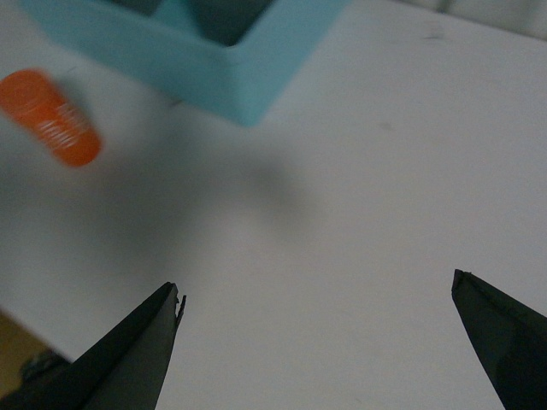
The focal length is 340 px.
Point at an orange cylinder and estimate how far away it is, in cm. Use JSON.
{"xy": [31, 98], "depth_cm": 28.9}
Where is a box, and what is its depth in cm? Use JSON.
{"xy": [223, 55], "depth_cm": 26.2}
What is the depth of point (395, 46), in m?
0.40
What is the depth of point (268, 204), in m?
0.32
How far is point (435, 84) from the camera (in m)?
0.37
